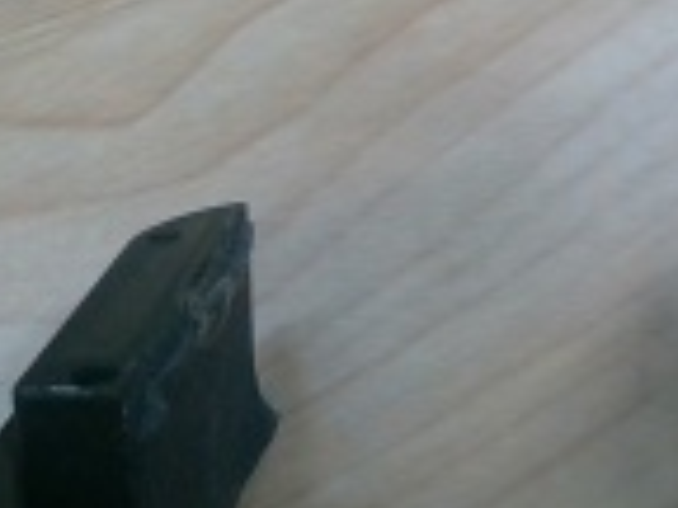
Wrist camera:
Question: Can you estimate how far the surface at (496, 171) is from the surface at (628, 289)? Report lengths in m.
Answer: Roughly 0.021 metres

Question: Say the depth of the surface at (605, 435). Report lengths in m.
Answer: Roughly 0.105 metres

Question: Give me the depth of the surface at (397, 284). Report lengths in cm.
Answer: Roughly 11.4 centimetres

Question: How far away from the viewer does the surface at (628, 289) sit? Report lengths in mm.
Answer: Roughly 112 millimetres

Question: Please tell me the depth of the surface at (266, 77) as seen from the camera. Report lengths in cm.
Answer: Roughly 12.7 centimetres

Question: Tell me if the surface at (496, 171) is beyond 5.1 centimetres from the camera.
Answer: Yes

